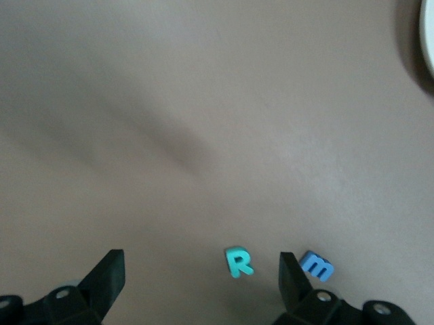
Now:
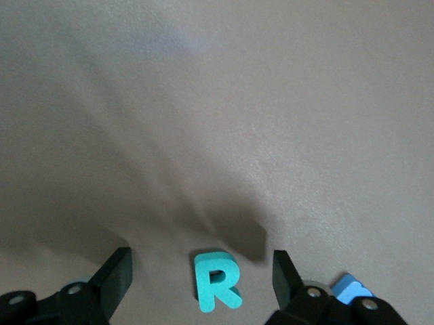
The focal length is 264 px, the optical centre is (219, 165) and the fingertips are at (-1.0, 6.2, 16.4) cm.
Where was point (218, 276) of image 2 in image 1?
[239, 260]
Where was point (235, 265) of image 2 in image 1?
[247, 253]
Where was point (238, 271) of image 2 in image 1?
[249, 256]
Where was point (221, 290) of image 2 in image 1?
[241, 266]
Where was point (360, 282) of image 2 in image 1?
[323, 259]
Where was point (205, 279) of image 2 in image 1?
[232, 261]
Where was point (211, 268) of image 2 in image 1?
[235, 256]
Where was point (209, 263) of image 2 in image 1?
[233, 253]
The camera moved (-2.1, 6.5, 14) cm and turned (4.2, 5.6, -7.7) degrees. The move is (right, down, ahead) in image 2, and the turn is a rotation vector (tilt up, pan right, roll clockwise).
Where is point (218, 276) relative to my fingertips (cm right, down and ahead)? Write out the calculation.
Match in image 1: (239, 260)
Lens distortion: small
With the camera's turn undone = (239, 260) rotated by (-4.2, -5.6, 7.7) degrees = (199, 283)
Disparity in x = 199 - 218 = -19 px
Pixels from centre = 199 - 219 = -20 px
Depth = (focal length · move right - pixels from centre · move ahead) / disparity = (264 · (-2.1) - (-20) · 14) / (-19) = (-554.4 - (-280)) / (-19) = -274.4 / (-19) = 14.4 cm
Right of the camera = (x - centre x) · depth / focal length = (218 - 219) · 14.4 / 264 = -0.1 cm
Down from the camera = (y - centre y) · depth / focal length = (276 - 165) · 14.4 / 264 = 6.1 cm
Offset = (right, down, depth) - fingertips = (-0.1, 6.1, 14.4) - (-1.0, 6.2, 16.4) = (0.9, -0.1, -2.0) cm
Between the fingers? yes
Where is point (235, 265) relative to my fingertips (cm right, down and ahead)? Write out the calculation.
Match in image 1: (247, 253)
Lens distortion: small
With the camera's turn undone = (247, 253) rotated by (-4.2, -5.6, 7.7) degrees = (208, 276)
Disparity in x = 208 - 235 = -27 px
Pixels from centre = 208 - 219 = -11 px
Depth = (focal length · move right - pixels from centre · move ahead) / disparity = (264 · (-2.1) - (-11) · 14) / (-27) = (-554.4 - (-154)) / (-27) = -400.4 / (-27) = 14.8 cm
Right of the camera = (x - centre x) · depth / focal length = (235 - 219) · 14.8 / 264 = 0.9 cm
Down from the camera = (y - centre y) · depth / focal length = (265 - 165) · 14.8 / 264 = 5.6 cm
Offset = (right, down, depth) - fingertips = (0.9, 5.6, 14.8) - (-1.0, 6.2, 16.4) = (1.9, -0.6, -1.6) cm
Between the fingers? yes
